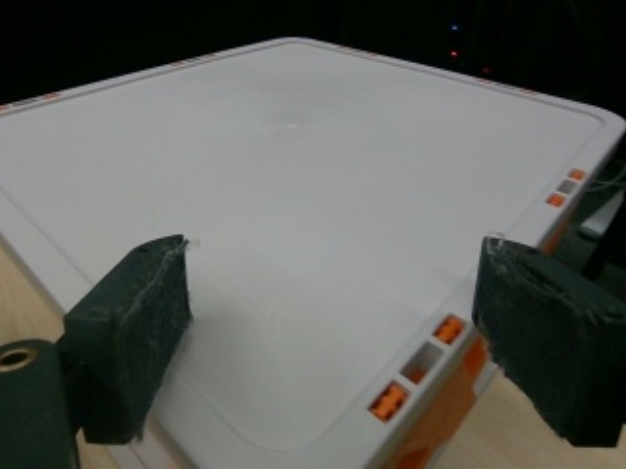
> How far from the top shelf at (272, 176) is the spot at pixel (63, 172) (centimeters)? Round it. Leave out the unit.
8
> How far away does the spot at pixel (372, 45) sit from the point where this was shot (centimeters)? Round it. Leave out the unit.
157
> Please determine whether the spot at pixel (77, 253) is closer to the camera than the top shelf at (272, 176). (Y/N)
Y
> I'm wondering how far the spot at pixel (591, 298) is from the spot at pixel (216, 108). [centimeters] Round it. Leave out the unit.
19
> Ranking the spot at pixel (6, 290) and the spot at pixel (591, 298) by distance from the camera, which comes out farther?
spot at pixel (6, 290)
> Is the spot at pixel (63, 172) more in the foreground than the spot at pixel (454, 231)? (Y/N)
N
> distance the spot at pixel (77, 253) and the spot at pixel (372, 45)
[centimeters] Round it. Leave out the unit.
163
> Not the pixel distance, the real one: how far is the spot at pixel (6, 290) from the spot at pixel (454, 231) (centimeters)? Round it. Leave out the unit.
36
